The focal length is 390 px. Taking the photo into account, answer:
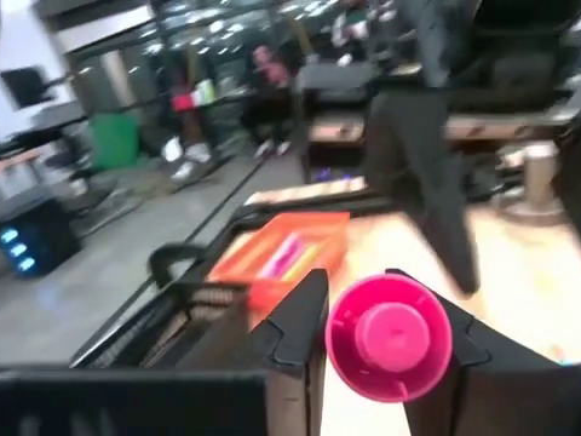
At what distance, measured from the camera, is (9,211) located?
10.516 feet

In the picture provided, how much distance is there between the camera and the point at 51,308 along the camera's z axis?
262.7cm

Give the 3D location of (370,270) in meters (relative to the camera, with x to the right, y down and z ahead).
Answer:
(0.100, 0.065, 0.474)

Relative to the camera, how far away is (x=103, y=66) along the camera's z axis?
4.502 m

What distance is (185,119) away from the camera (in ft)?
15.067

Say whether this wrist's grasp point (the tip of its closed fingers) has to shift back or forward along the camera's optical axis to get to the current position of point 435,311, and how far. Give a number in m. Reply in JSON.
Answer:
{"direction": "back", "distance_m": 0.045}

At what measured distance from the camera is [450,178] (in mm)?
147

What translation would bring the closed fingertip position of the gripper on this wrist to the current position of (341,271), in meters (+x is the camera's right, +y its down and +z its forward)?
(0.046, 0.048, 0.381)

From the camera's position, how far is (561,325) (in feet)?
1.031

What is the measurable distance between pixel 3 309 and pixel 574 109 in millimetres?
3413

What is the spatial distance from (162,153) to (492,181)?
445.4 centimetres

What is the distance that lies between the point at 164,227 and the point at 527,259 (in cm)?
340.2

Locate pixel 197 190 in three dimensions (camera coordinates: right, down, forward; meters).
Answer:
(-0.964, -0.285, 4.242)

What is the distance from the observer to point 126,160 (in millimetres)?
4764

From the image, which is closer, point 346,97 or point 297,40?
point 346,97

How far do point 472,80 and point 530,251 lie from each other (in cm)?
33.0

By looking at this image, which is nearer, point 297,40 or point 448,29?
point 448,29

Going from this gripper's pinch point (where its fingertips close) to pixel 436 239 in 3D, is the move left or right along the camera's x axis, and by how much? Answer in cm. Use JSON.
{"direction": "right", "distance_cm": 3.7}

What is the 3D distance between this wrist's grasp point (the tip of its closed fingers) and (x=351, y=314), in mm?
42

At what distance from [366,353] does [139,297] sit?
2.616 metres

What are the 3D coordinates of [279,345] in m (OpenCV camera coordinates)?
(-0.002, 0.021, 0.064)

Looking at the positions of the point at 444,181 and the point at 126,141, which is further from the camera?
the point at 126,141

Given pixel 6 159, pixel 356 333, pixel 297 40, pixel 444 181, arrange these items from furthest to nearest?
pixel 297 40, pixel 6 159, pixel 444 181, pixel 356 333

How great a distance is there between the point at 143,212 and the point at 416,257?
154.76 inches

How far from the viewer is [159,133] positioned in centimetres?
463.8

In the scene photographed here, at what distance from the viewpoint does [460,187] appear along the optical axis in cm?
15.0

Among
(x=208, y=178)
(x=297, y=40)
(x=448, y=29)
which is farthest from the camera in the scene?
(x=208, y=178)
